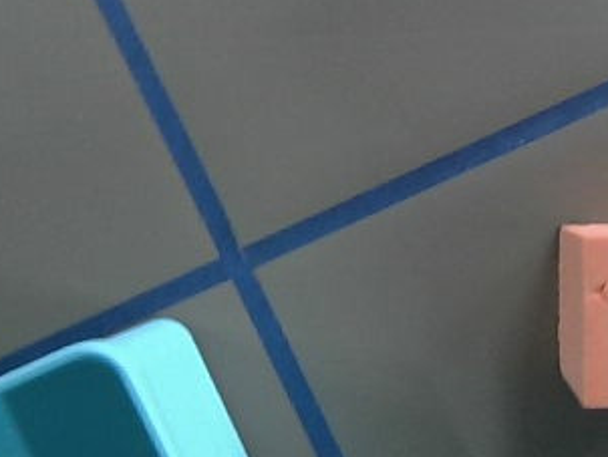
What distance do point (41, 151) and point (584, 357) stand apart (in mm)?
230

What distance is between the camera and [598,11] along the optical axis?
365mm

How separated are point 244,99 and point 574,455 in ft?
0.656

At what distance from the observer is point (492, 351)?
1.250 feet

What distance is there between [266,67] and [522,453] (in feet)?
0.625

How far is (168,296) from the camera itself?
0.394m

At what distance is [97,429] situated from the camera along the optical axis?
0.400 metres

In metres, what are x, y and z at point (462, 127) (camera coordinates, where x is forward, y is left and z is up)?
(0.375, -0.064, 0.041)

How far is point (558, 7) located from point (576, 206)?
81 mm

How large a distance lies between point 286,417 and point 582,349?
0.430 feet

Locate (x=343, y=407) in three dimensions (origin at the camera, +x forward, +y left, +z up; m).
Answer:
(0.390, -0.016, -0.074)

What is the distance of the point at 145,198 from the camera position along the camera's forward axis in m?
0.392

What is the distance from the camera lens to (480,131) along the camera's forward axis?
375 millimetres

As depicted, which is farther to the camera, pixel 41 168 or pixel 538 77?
pixel 41 168

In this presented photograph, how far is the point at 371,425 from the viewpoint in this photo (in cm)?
38.9

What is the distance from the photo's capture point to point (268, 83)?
383 mm

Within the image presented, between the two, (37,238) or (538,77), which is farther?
(37,238)

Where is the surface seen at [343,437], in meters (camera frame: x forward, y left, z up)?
(0.391, -0.016, -0.087)

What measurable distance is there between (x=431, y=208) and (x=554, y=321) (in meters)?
0.069

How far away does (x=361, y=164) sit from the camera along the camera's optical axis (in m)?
0.381
